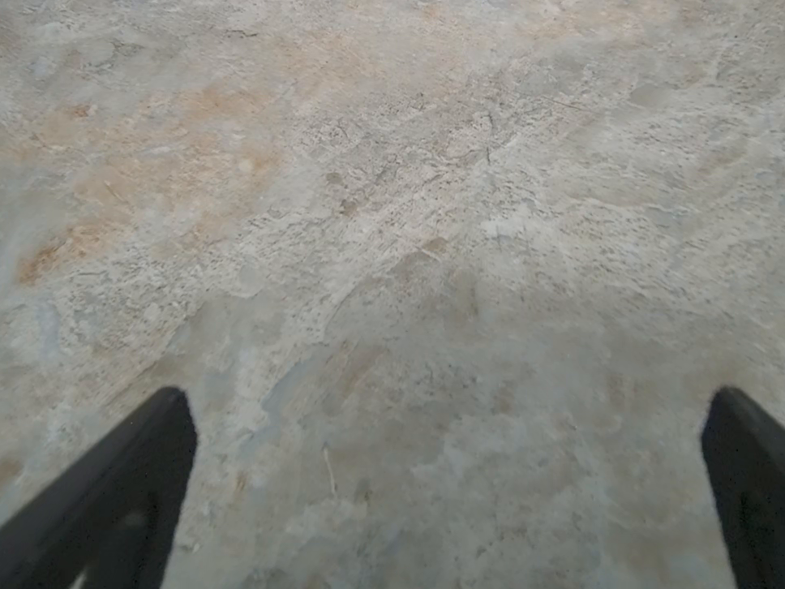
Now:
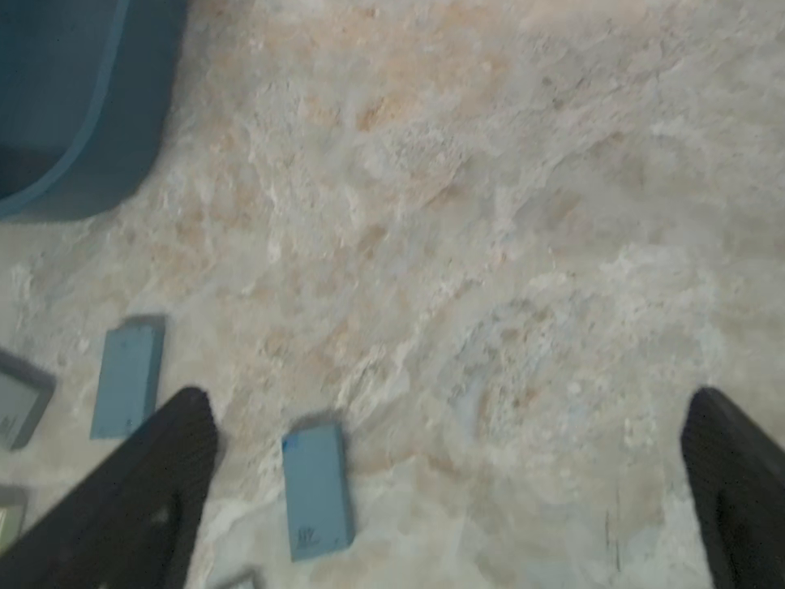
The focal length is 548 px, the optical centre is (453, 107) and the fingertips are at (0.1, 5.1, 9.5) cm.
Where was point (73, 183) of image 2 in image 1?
out of view
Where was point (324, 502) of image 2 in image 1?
out of view
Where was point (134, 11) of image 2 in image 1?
out of view
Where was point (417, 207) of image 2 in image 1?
[92, 408]
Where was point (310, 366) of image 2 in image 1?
out of view
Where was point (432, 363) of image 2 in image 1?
out of view
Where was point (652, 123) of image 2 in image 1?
[485, 220]
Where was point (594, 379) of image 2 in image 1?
out of view
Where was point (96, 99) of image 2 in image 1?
out of view
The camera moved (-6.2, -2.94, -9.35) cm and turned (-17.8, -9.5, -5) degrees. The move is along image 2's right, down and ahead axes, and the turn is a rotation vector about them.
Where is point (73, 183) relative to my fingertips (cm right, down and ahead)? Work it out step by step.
Same point in image 1: out of view, so can't triangulate
Depth ≈ 24.1 cm
Right of the camera ≈ -16.7 cm
Down from the camera ≈ 3.1 cm
From the fingertips = (right, down, depth) - fingertips = (-16.7, 3.1, 24.1) - (0.1, 5.1, 9.5) = (-16.8, -2.0, 14.6) cm
Is that point where the fingertips would close? no
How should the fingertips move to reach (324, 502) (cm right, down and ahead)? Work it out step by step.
Same point in image 1: out of view, so can't triangulate
Depth ≈ 23.6 cm
Right of the camera ≈ -5.5 cm
Down from the camera ≈ 15.9 cm
From the fingertips = (right, down, depth) - fingertips = (-5.5, 15.9, 23.6) - (0.1, 5.1, 9.5) = (-5.6, 10.8, 14.1) cm
Is that point where the fingertips would close? no
